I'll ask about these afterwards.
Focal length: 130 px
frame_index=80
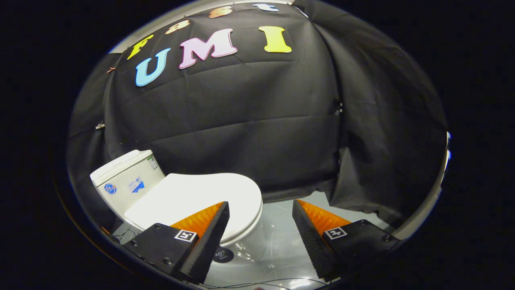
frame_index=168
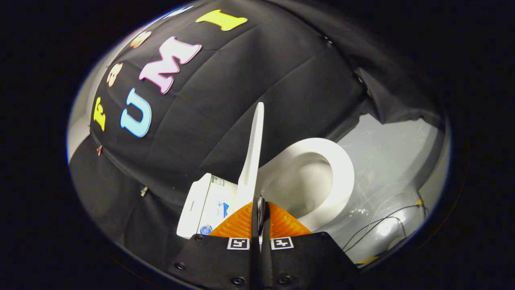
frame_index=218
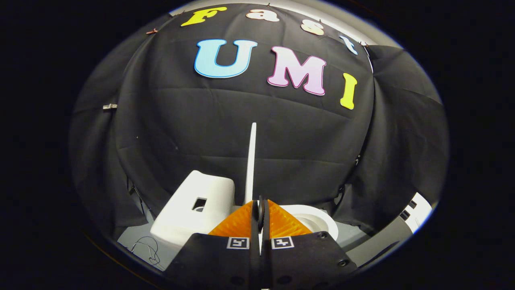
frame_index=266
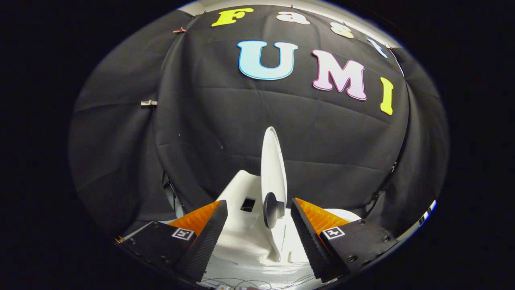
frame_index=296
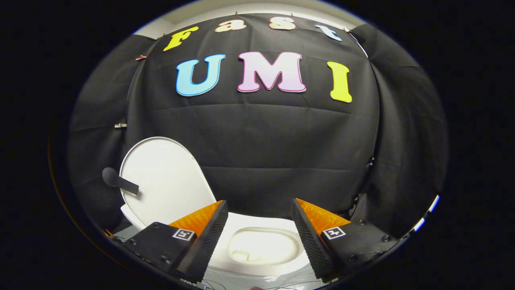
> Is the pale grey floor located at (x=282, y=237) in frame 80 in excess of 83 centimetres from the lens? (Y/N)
N
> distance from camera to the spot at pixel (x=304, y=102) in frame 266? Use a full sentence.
Seen from the camera, the spot at pixel (x=304, y=102) in frame 266 lies at a depth of 62.2 centimetres.
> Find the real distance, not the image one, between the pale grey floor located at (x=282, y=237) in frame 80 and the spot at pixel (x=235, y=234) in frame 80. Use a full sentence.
Taking depth into account, the pale grey floor located at (x=282, y=237) in frame 80 and the spot at pixel (x=235, y=234) in frame 80 are 36.3 centimetres apart.
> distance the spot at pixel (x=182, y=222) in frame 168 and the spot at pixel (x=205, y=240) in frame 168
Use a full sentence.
The estimated distance from the spot at pixel (x=205, y=240) in frame 168 to the spot at pixel (x=182, y=222) in frame 168 is 54.5 centimetres.
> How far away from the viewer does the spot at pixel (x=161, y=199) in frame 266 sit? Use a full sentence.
From where the picture was taken, the spot at pixel (x=161, y=199) in frame 266 is about 76.9 centimetres away.
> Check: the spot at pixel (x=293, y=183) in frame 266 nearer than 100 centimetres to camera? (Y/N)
Y
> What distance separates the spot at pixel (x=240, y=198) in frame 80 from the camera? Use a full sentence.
Measured from the camera, the spot at pixel (x=240, y=198) in frame 80 is 34.6 centimetres away.
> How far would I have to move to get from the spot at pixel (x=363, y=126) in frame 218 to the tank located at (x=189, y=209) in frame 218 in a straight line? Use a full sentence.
distance from the spot at pixel (x=363, y=126) in frame 218 to the tank located at (x=189, y=209) in frame 218 is roughly 123.8 centimetres
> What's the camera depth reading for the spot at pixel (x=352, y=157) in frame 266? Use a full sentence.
From the lens, the spot at pixel (x=352, y=157) in frame 266 is about 69.8 centimetres away.
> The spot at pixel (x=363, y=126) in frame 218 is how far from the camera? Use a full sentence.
The spot at pixel (x=363, y=126) in frame 218 sits 83.1 centimetres from the camera.
